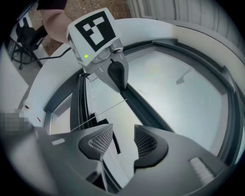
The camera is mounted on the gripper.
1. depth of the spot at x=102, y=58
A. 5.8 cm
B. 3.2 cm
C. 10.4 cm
C. 10.4 cm
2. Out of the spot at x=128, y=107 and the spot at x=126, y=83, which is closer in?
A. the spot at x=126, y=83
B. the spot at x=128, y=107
A. the spot at x=126, y=83
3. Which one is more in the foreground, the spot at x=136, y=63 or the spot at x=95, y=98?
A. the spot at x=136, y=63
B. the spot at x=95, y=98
B. the spot at x=95, y=98
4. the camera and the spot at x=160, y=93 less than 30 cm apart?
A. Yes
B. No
A. Yes
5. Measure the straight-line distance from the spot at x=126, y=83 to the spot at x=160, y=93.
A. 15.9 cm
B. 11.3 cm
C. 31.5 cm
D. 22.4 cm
A. 15.9 cm
